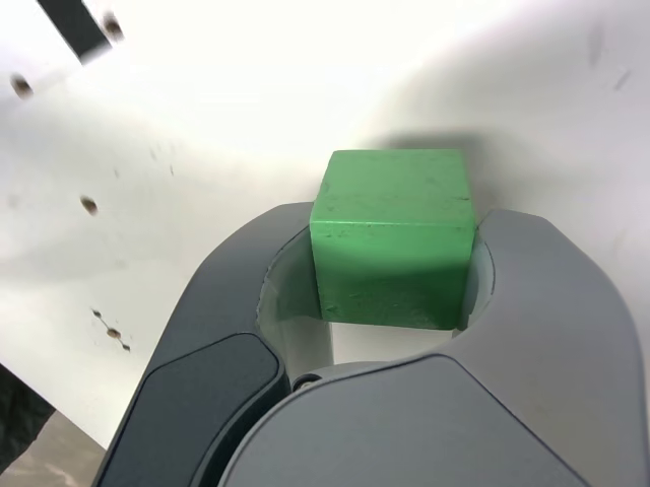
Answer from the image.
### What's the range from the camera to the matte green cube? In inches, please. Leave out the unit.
3.7

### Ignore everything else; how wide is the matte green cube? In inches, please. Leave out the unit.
1.5

